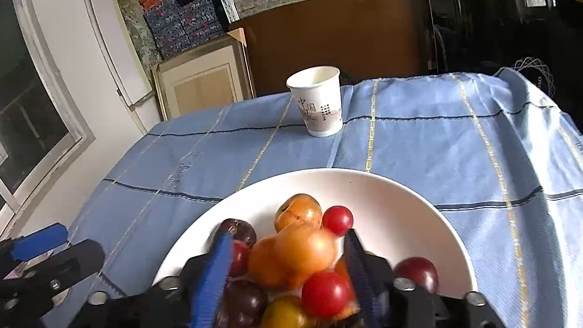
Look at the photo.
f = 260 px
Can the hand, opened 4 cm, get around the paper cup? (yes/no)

No.

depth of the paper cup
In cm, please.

30.6 cm.

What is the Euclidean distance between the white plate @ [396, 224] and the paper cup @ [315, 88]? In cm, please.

19.2 cm.

